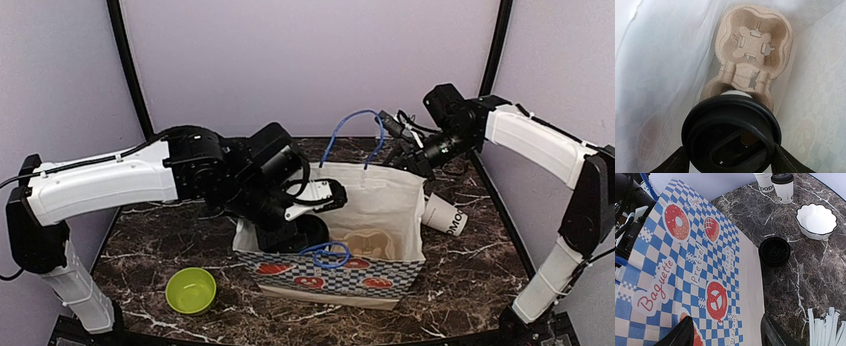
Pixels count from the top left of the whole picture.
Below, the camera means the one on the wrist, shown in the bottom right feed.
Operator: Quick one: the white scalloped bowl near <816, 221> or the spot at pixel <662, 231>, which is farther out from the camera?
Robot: Probably the white scalloped bowl near <816, 221>.
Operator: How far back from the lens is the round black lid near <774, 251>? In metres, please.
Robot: Looks like 0.332 m.
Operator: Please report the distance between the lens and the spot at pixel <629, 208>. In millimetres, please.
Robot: That's 153 mm.
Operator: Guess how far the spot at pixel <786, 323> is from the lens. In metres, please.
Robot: 0.250 m or so.
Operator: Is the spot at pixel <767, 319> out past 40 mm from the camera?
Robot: yes
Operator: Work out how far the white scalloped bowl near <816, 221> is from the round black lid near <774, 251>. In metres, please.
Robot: Close to 0.194 m.
